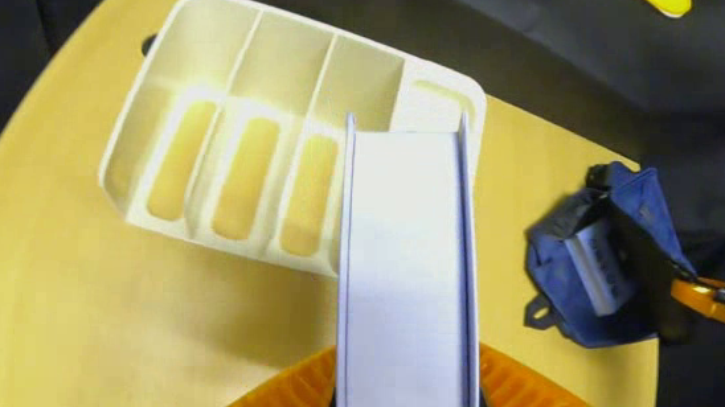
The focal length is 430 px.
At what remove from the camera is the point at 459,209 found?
0.13 m

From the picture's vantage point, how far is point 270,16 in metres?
0.38

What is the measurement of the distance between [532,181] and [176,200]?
0.54m

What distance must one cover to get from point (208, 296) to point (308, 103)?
0.29m

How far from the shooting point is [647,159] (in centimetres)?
73.3

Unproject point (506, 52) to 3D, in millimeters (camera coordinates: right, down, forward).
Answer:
(212, -258, 571)

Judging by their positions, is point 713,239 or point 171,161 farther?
point 713,239

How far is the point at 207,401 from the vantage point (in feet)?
1.35

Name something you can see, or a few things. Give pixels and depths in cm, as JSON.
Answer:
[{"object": "white bookshelf", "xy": [270, 134], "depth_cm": 53.4}, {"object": "book", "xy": [406, 258], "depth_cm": 12.4}, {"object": "blue schoolbag", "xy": [602, 264], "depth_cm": 58.2}, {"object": "wooden table", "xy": [99, 323], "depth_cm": 40.3}]

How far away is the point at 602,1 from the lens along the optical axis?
444 mm

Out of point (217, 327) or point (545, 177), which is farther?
point (545, 177)

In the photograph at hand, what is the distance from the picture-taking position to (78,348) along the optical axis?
15.00 inches

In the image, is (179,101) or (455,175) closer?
(455,175)

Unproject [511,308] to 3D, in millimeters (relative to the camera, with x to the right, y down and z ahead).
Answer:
(207, 174, 561)

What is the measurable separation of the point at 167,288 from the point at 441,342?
1.368 ft

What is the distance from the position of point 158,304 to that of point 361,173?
404mm

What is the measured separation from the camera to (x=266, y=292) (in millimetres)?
476

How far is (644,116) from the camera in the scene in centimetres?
62.2
